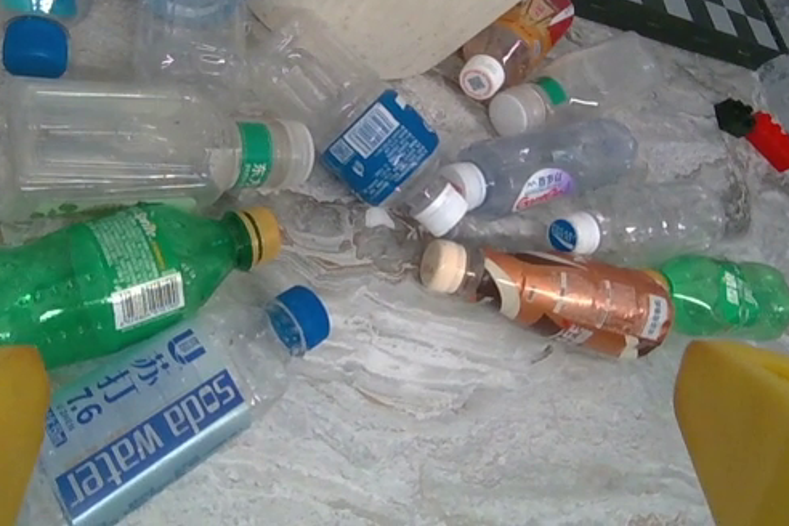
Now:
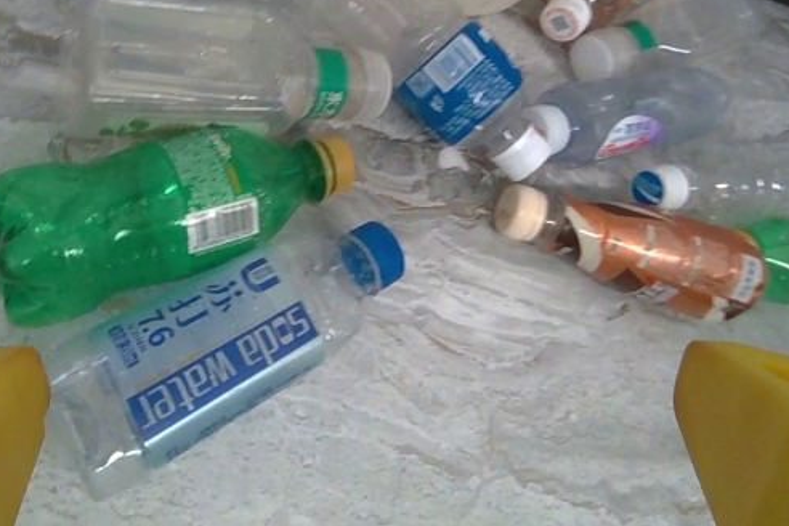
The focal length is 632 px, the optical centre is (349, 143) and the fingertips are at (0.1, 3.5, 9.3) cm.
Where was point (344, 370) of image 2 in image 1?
[276, 430]
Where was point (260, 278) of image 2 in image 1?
[186, 349]
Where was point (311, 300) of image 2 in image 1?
[237, 368]
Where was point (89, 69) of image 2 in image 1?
[17, 160]
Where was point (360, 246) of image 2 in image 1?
[285, 310]
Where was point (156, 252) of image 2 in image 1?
[83, 331]
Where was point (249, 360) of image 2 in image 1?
[176, 430]
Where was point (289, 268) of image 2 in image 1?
[214, 338]
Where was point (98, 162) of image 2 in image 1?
[30, 244]
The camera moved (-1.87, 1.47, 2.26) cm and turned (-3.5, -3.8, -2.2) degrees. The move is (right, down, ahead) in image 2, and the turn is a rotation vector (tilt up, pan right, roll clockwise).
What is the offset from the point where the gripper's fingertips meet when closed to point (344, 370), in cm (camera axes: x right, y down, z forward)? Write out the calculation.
In image 1: (276, 430)
Lens distortion: small
Without the rotation = (276, 430) rotated by (3.5, 3.8, 2.2) degrees = (310, 381)
Parallax in x = 310 − 344 = -34 px
Pixels from centre = 310 − 349 = -39 px
Depth = (focal length × move right − pixels from centre × move ahead) / parallax = (632 × (-1.87) − (-39) × 2.26) / (-34) = (-1181.84 − (-88.14)) / (-34) = -1093.7 / (-34) = 32.2 cm
Right of the camera = (x − centre x) × depth / focal length = (344 − 349) × 32.2 / 632 = -0.3 cm
Down from the camera = (y − centre y) × depth / focal length = (370 − 143) × 32.2 / 632 = 11.6 cm
Offset = (right, down, depth) − fingertips = (-0.3, 11.6, 32.2) − (0.1, 3.5, 9.3) = (-0.4, 8.1, 22.9) cm
Between the fingers? no
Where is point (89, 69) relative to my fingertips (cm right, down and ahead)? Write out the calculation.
In image 1: (17, 160)
Lens distortion: small
Without the rotation = (17, 160) rotated by (3.5, 3.8, 2.2) degrees = (69, 110)
Parallax in y = 110 − 69 = 41 px
Pixels from centre = 110 − 143 = -33 px
Depth = (focal length × move down − pixels from centre × move ahead) / parallax = (632 × 1.47 − (-33) × 2.26) / 41 = (929.04 − (-74.58)) / 41 = 1003.62 / 41 = 24.5 cm
Right of the camera = (x − centre x) × depth / focal length = (89 − 349) × 24.5 / 632 = -10.1 cm
Down from the camera = (y − centre y) × depth / focal length = (69 − 143) × 24.5 / 632 = -2.9 cm
Offset = (right, down, depth) − fingertips = (-10.1, -2.9, 24.5) − (0.1, 3.5, 9.3) = (-10.2, -6.4, 15.2) cm
Between the fingers? no
